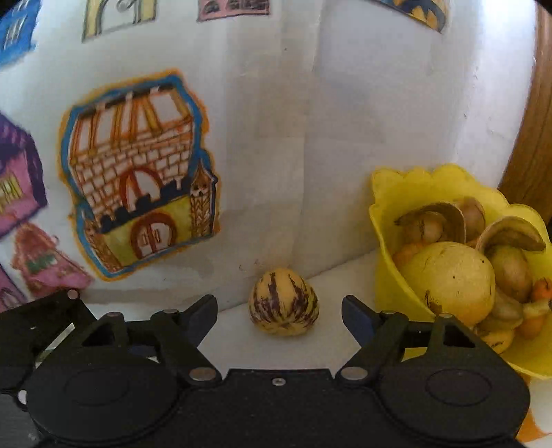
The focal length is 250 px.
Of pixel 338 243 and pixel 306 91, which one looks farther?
pixel 338 243

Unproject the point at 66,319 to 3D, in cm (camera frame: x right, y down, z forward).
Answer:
(-10.6, 4.1, 9.0)

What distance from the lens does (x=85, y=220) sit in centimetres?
10.8

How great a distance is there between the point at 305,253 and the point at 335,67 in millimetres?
142

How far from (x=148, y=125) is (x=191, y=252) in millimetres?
83

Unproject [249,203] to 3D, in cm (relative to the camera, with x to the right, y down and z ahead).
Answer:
(-1.8, -2.1, 15.8)

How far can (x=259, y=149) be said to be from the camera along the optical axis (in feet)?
0.462

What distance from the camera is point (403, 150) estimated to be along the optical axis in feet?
0.666

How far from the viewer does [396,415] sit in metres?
0.039

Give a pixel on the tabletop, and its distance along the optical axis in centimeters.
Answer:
(331, 345), 17.0 centimeters

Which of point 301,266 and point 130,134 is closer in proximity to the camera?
point 130,134

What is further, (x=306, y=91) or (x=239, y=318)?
(x=239, y=318)

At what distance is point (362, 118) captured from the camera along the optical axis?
0.165 meters

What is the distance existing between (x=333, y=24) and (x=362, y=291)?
20.1cm

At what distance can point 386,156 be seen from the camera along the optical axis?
0.197m

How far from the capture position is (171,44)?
0.087 m

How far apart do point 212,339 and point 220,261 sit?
6.0 cm

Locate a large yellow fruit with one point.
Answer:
[452, 279]

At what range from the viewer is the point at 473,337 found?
0.208 feet
